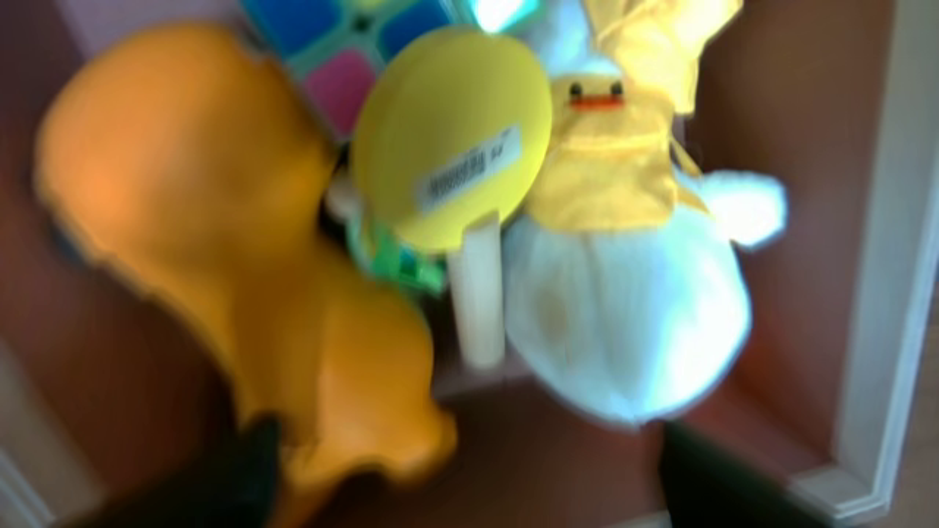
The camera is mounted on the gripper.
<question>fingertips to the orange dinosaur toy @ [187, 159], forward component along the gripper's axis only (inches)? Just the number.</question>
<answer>1.2</answer>
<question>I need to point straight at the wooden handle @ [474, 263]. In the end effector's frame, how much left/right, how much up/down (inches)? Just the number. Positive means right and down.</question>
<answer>(0.1, -0.8)</answer>
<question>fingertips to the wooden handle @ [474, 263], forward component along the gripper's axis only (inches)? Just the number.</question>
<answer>1.4</answer>
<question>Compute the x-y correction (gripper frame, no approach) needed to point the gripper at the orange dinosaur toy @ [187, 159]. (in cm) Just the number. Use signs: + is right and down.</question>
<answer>(-6.0, -4.8)</answer>
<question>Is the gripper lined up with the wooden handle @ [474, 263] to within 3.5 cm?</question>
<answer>Yes</answer>
